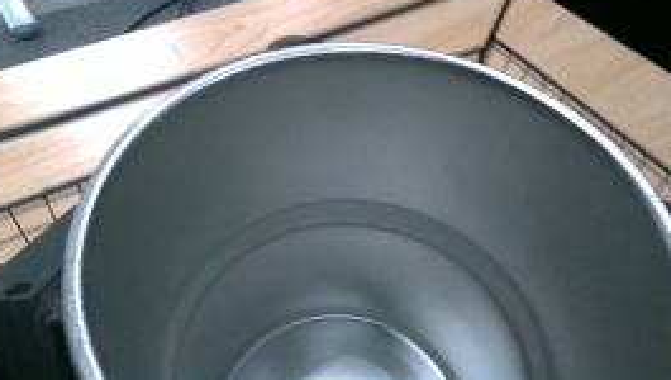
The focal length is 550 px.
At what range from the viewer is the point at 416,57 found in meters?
0.09

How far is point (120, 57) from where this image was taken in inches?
15.52

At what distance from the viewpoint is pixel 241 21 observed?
1.438ft

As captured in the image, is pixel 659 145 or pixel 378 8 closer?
pixel 659 145

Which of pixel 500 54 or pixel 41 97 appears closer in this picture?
pixel 41 97

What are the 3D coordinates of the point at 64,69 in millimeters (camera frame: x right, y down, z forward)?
(-184, -81, 379)

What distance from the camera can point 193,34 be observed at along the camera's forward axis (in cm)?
42.0

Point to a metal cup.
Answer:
(376,302)

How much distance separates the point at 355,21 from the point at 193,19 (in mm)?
127

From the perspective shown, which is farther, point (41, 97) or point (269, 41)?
point (269, 41)

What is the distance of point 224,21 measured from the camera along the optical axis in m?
0.44

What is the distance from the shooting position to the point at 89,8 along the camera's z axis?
143.4cm

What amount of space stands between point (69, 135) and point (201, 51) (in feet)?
0.38

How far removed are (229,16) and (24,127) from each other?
178mm

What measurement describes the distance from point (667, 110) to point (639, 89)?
0.03 m

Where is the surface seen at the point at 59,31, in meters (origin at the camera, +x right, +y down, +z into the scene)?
(-0.671, -0.383, 1.359)

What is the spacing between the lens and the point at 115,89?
0.37 m

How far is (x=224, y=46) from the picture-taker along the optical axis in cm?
41.4
